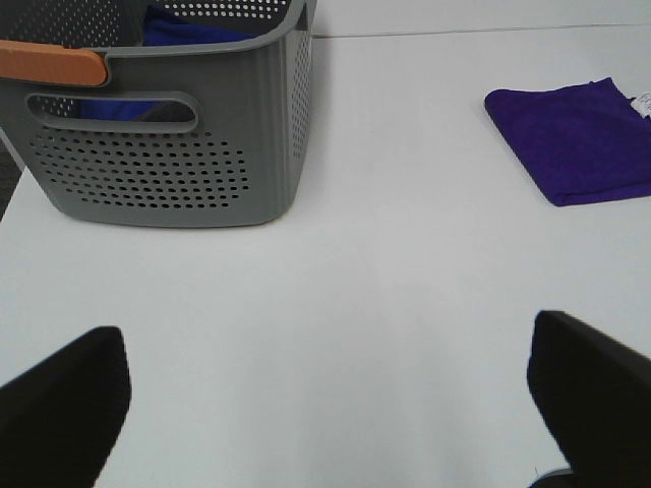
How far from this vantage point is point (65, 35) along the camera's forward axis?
48.1 centimetres

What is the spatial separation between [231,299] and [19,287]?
0.176 meters

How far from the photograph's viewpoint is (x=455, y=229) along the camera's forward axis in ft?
1.536

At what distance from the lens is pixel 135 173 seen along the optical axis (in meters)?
0.404

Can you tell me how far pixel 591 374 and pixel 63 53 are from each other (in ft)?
1.092

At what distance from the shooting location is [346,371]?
1.235 ft

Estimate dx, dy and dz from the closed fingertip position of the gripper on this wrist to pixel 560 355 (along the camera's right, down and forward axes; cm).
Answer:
(5.0, -0.4, -1.4)

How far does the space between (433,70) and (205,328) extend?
0.433 meters

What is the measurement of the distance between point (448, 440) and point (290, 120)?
10.27 inches

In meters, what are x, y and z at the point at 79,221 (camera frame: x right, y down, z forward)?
(-0.226, -0.001, 0.469)

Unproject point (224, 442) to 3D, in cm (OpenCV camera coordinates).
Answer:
(-6.7, 14.9, 34.2)

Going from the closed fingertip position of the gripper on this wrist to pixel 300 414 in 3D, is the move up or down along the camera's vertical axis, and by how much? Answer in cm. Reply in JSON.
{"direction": "down", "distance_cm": 10.4}

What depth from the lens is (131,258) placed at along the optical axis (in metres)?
0.442

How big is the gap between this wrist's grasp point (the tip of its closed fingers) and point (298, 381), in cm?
26.6

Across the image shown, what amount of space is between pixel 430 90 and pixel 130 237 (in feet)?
1.251

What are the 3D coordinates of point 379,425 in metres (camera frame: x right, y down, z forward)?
(0.039, 0.142, 0.352)

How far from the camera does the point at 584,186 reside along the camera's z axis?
19.38 inches

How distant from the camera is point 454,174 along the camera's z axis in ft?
1.698

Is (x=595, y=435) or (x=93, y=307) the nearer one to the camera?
(x=595, y=435)

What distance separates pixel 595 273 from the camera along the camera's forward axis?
0.438 metres

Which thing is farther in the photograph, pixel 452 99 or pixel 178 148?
pixel 452 99

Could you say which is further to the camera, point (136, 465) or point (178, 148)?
point (178, 148)

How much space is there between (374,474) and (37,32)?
449 millimetres

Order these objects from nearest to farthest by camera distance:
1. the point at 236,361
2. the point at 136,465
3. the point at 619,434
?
the point at 619,434 → the point at 136,465 → the point at 236,361

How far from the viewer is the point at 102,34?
0.545 metres

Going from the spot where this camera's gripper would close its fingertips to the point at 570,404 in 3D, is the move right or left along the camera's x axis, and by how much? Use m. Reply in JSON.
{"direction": "right", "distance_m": 0.051}

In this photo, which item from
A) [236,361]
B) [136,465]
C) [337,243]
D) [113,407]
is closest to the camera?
[113,407]
